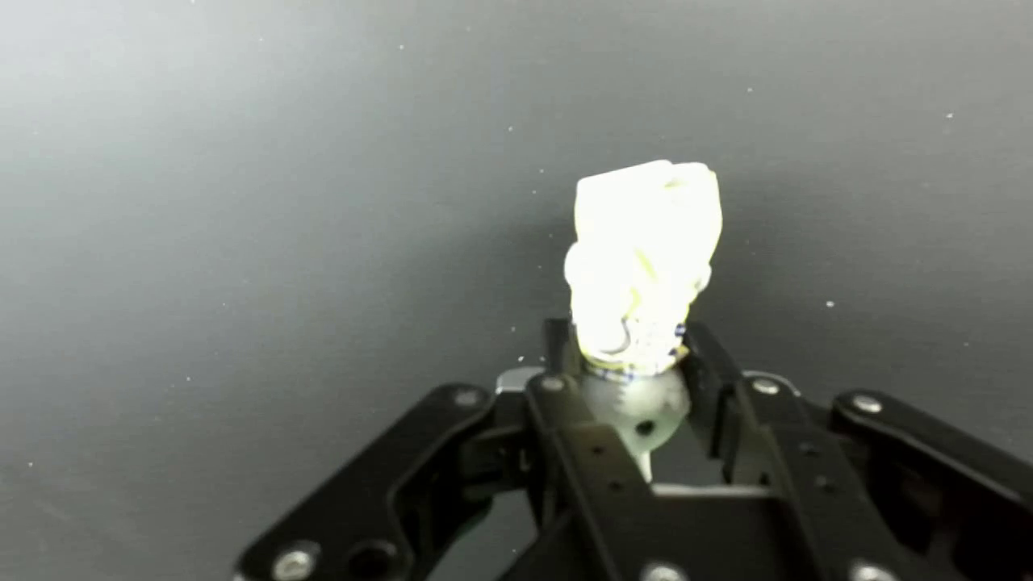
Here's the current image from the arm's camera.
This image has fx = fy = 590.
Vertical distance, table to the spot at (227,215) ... 0.0 cm
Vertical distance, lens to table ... 22.2 cm
